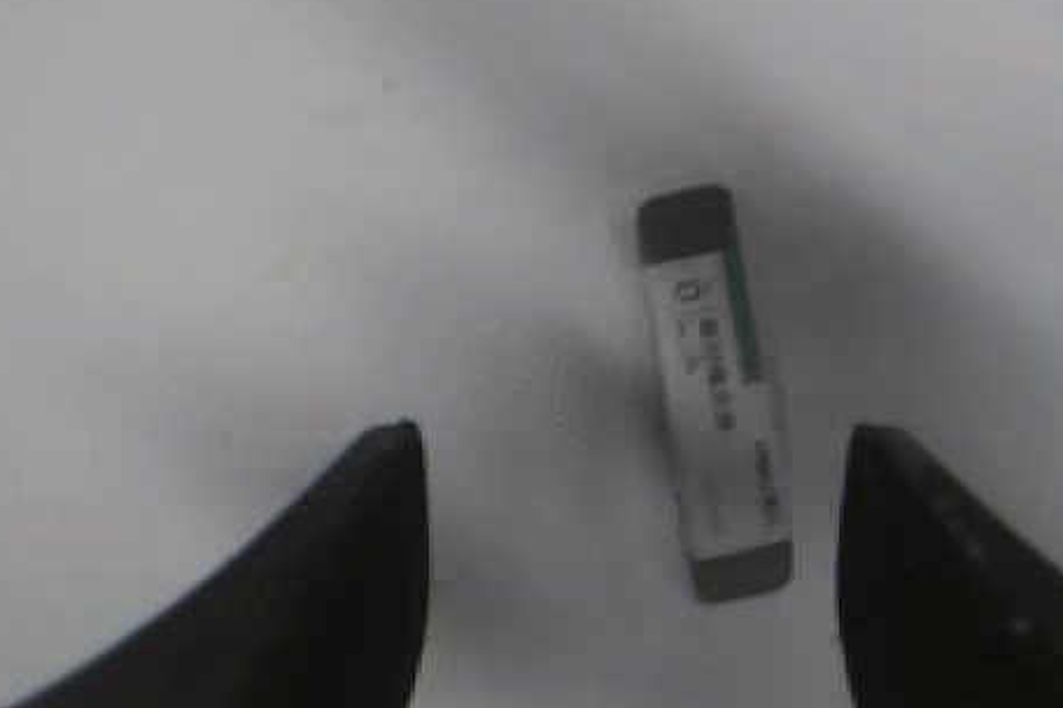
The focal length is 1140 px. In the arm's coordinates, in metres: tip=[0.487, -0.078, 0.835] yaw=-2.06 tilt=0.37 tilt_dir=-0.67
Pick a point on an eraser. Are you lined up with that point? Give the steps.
Eraser: at (716, 397)
Going straight down, the gripper lands at: (596, 421)
Error right in the picture: about 0.019 m
Error up in the picture: about 0.005 m
Picture right, in the arm's axes = (cos(yaw), sin(yaw)) = (cos(-2.06), sin(-2.06)) = (-0.470, -0.883)
Picture up, in the arm's axes = (-sin(yaw), cos(yaw)) = (0.883, -0.470)
Move = error right * picture right + error up * picture up = 0.019 * (-0.470, -0.883) + 0.005 * (0.883, -0.470) = (-0.005, -0.019) m
Target = tip + move = (0.487, -0.078) + (-0.005, -0.019) = (0.482, -0.097) m
Length of the move = sqrt((-0.005)^2 + (-0.019)^2) = 0.01965 m
Lined up (within 0.02 m)? 0.01965 < 0.02, so yes
